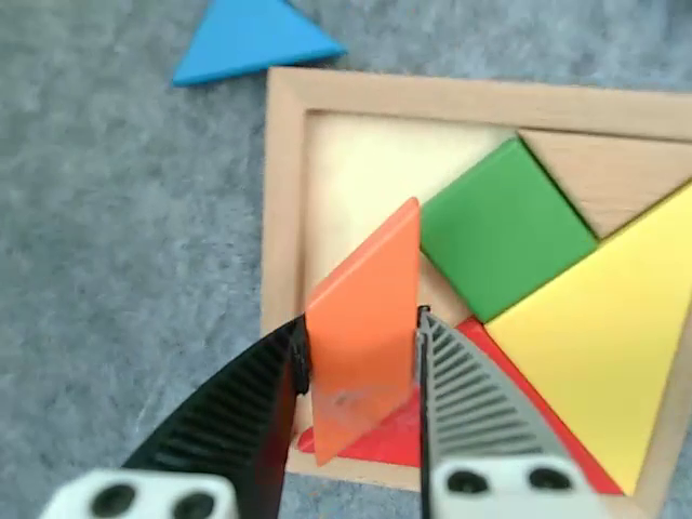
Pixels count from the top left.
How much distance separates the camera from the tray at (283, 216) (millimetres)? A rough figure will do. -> 139 millimeters
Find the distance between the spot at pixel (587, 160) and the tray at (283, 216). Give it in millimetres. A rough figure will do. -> 81 millimeters
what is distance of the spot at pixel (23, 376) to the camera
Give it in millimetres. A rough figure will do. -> 172 millimeters
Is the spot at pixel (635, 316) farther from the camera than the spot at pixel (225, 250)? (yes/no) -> no
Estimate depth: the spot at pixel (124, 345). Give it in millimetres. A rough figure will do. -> 162 millimeters
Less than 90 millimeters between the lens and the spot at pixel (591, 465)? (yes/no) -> no
